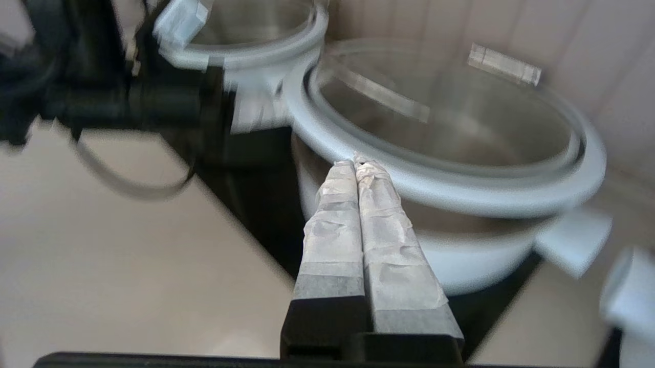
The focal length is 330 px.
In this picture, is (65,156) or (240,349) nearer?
(240,349)

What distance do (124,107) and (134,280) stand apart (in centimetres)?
21.0

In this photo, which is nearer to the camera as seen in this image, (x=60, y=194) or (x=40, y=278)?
(x=40, y=278)

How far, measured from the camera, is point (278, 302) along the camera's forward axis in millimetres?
354

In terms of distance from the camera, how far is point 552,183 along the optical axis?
27.5cm

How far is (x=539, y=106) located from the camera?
404 mm

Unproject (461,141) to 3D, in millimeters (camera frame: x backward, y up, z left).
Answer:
(-467, 62, -188)

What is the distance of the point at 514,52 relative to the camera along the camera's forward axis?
494 mm

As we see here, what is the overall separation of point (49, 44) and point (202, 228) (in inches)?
9.72

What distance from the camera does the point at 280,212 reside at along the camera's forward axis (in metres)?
0.445

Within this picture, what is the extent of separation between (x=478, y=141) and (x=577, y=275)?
0.661ft

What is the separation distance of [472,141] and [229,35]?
55.6 cm

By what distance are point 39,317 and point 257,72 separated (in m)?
0.417

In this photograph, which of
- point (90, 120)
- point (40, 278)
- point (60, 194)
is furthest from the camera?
point (60, 194)

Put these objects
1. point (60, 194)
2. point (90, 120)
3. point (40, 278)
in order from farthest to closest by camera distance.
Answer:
point (60, 194), point (40, 278), point (90, 120)

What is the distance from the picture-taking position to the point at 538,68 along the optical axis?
477mm

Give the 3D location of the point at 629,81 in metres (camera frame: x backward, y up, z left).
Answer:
(-0.405, 0.130, -0.374)

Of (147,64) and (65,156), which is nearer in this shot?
(147,64)

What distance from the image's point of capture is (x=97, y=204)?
46.3 cm

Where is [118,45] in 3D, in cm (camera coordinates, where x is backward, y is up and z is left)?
(-26.8, 11.5, 17.2)

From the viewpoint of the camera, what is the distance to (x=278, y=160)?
513mm

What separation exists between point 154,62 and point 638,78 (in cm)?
54.2

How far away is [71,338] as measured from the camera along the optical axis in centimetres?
33.7
